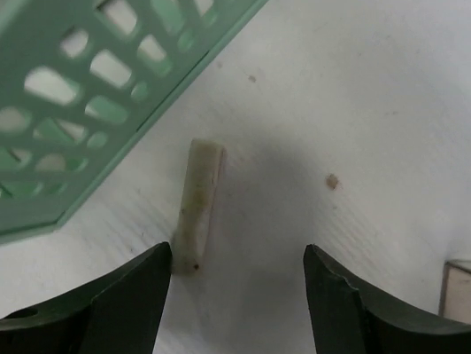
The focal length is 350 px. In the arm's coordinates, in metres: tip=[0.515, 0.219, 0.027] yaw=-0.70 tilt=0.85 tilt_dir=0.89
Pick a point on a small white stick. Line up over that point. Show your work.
Small white stick: pixel (198, 204)
Going straight down, the gripper lands at: (237, 250)
Offset right in the picture ≈ -0.015 m
Offset up in the picture ≈ 0.020 m
Picture right, in the arm's axes = (cos(yaw), sin(yaw)) = (cos(-0.70), sin(-0.70)) = (0.765, -0.644)
Picture up, in the arm's axes = (-sin(yaw), cos(yaw)) = (0.644, 0.765)
Move = offset right · picture right + offset up · picture up = -0.015 · (0.765, -0.644) + 0.020 · (0.644, 0.765) = (0.001, 0.025) m
New position = tip + move = (0.515, 0.219) + (0.001, 0.025) = (0.516, 0.244) m
Distance to move = √(0.001² + 0.025²) = 0.025 m
Lined up already (within 0.02 m)? 0.025 ≥ 0.02, so no
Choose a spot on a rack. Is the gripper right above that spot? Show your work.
Rack: pixel (74, 111)
Going straight down, the gripper lands at: (237, 250)
Offset right in the picture ≈ -0.042 m
Offset up in the picture ≈ 0.047 m
Picture right, in the arm's axes = (cos(yaw), sin(yaw)) = (cos(-0.70), sin(-0.70)) = (0.765, -0.644)
Picture up, in the arm's axes = (-sin(yaw), cos(yaw)) = (0.644, 0.765)
Move = offset right · picture right + offset up · picture up = -0.042 · (0.765, -0.644) + 0.047 · (0.644, 0.765) = (-0.002, 0.063) m
New position = tip + move = (0.515, 0.219) + (-0.002, 0.063) = (0.513, 0.282) m
Distance to move = √((-0.002)² + 0.063²) = 0.063 m
Lined up (within 0.02 m)? 0.063 ≥ 0.02, so no
